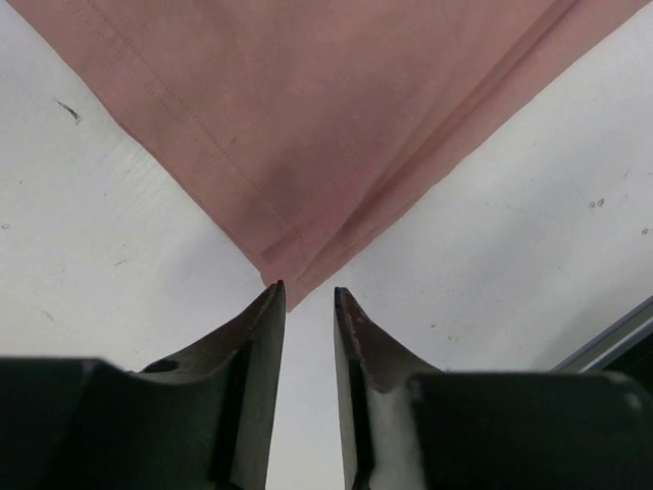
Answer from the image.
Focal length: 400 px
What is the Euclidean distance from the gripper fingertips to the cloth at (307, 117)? roughly 3.7 inches
